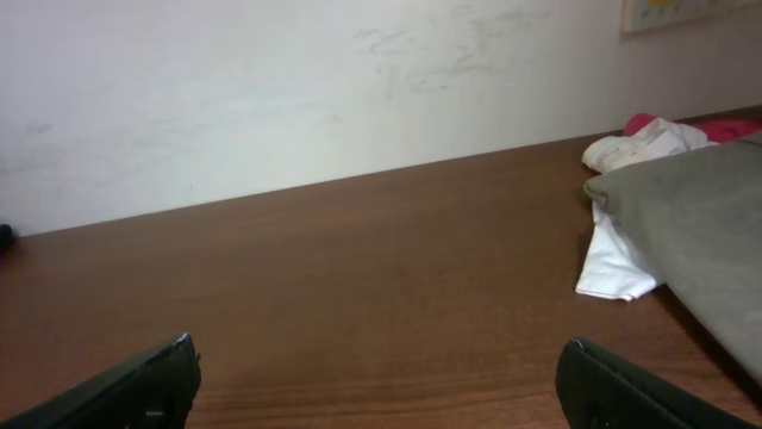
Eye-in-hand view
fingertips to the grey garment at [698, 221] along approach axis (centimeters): 22.6
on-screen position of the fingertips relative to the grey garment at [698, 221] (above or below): below
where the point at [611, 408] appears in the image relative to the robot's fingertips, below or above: below
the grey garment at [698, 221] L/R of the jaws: right
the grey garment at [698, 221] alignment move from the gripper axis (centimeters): 27.3 right, 7.1 down
